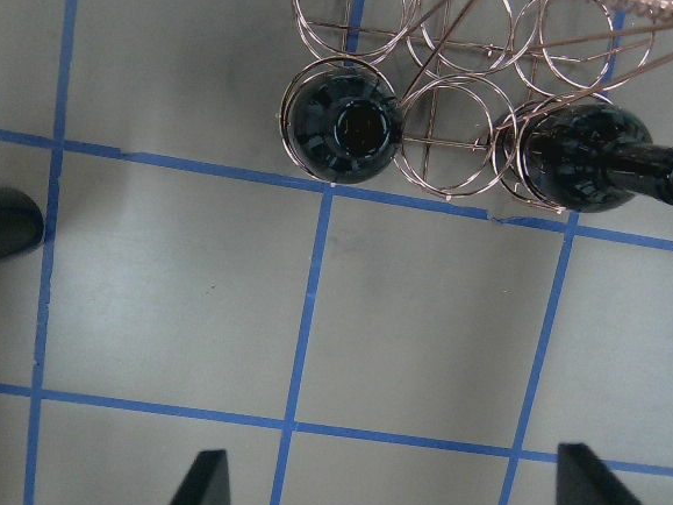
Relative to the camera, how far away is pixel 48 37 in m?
0.47

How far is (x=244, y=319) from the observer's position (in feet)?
1.69

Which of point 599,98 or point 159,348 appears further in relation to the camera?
point 159,348

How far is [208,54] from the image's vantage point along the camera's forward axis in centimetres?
47.4

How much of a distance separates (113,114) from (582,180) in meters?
0.39

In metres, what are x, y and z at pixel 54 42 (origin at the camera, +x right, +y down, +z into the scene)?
(-0.243, -0.181, 0.469)

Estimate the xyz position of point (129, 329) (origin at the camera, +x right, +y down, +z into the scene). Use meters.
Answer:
(-0.196, 0.073, 0.514)

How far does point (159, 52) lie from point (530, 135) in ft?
1.05

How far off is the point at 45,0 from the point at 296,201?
271mm

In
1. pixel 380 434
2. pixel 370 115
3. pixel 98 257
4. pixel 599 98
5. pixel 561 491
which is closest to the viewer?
pixel 561 491

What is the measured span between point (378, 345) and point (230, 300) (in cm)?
14.9

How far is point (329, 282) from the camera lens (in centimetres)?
51.2

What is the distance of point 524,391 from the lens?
1.765 feet

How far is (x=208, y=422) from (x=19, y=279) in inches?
8.71

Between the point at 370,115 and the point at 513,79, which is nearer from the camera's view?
the point at 370,115

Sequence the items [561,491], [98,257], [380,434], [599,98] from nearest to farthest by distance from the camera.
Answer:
[561,491] < [599,98] < [98,257] < [380,434]

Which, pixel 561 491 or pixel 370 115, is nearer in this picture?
pixel 561 491

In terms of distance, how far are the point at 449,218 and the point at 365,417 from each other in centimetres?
21.4

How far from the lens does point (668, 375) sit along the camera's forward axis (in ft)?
1.77

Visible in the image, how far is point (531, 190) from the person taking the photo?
39.4cm

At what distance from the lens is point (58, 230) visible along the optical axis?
0.50 m

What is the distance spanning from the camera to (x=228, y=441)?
1.761 feet

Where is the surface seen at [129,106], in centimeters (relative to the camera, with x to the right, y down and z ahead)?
(-18.2, -12.9, 48.0)
